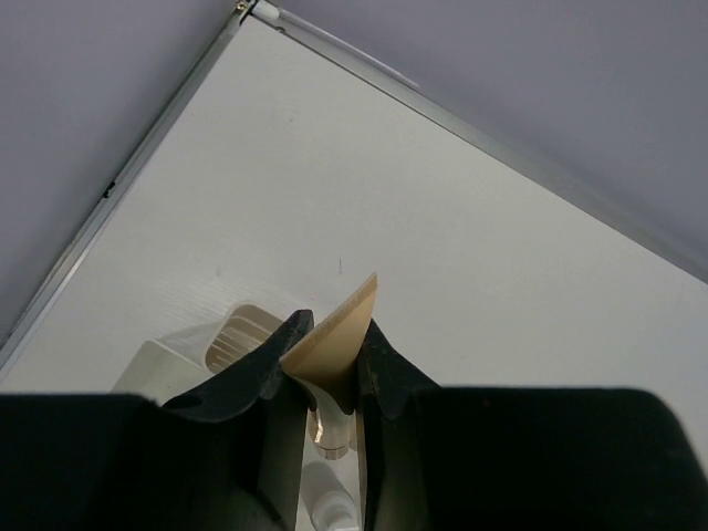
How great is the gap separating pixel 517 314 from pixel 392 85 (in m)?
0.27

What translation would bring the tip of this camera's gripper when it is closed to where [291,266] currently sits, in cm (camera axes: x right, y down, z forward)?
(-4.6, -2.2, 23.8)

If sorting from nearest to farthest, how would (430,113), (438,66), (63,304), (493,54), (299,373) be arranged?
(299,373) → (63,304) → (493,54) → (438,66) → (430,113)

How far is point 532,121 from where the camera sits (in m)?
0.44

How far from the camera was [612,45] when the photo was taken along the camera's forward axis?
334mm

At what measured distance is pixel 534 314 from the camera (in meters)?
0.44

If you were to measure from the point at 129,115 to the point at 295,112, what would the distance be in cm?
14.7

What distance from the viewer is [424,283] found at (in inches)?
16.41

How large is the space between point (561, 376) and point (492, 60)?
0.31m

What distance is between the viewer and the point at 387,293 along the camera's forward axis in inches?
15.96

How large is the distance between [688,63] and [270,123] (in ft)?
1.12

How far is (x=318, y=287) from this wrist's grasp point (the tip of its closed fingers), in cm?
24.2

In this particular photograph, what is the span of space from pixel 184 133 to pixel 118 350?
7.71 inches

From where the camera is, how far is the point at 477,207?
45.0 centimetres

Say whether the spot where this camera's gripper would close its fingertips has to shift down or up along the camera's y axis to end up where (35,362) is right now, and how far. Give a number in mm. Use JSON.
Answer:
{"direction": "down", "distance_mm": 51}

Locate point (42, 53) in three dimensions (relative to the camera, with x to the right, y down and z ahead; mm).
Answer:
(-176, -125, 244)

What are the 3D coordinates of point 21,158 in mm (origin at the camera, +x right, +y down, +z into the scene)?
(-207, -71, 269)

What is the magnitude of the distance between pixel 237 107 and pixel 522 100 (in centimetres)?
27.6

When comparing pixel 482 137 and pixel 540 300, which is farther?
pixel 482 137

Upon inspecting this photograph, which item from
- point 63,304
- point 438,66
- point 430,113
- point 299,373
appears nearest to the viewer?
point 299,373

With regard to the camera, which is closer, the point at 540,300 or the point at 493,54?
the point at 493,54

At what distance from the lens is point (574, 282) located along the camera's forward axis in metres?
0.46

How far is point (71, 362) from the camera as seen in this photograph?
32.9 cm

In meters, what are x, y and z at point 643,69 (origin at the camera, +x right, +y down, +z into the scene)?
(0.234, -0.162, 0.340)

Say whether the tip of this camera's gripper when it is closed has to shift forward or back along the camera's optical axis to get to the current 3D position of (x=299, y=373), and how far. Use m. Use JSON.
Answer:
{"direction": "back", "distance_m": 0.054}

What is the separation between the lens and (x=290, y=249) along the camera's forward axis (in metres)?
0.39

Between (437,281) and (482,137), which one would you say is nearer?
(437,281)
